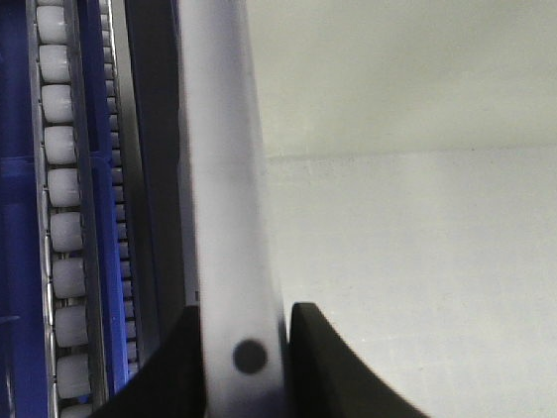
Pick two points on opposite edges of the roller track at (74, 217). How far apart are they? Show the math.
True span ≈ 4.4 cm
Edge pixels: (39, 219), (94, 216)
Span in the image = √((94 - 39)² + (219 - 216)²) = 55 px
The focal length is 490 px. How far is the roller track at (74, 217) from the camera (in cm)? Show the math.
Depth = focal length · true span / span in the image = 490 · 4.4 / 55 = 39.2 cm
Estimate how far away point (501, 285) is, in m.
0.33
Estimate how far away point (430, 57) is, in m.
0.23
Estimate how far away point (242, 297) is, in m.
0.09
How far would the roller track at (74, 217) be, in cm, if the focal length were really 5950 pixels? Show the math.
Depth = focal length · true span / span in the image = 5950 · 4.4 / 55 = 476.0 cm
